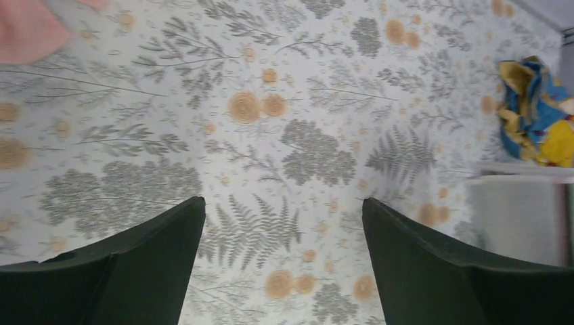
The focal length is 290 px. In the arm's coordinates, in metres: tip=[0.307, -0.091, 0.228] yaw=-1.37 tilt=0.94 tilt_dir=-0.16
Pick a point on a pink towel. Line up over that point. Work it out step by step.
Pink towel: pixel (34, 34)
Where the gripper would land: (206, 178)
Error right in the picture ~ -0.160 m
Error up in the picture ~ 0.142 m
Picture right, in the arm's axes = (cos(yaw), sin(yaw)) = (cos(-1.37), sin(-1.37)) = (0.199, -0.980)
Picture up, in the arm's axes = (-sin(yaw), cos(yaw)) = (0.980, 0.199)
Move = error right * picture right + error up * picture up = -0.160 * (0.199, -0.980) + 0.142 * (0.980, 0.199) = (0.107, 0.185) m
Goal = tip + move = (0.307, -0.091) + (0.107, 0.185) = (0.414, 0.094) m
Distance to move = sqrt(0.107**2 + 0.185**2) = 0.214 m
Lined up already (within 0.02 m)? 0.214 >= 0.02, so no
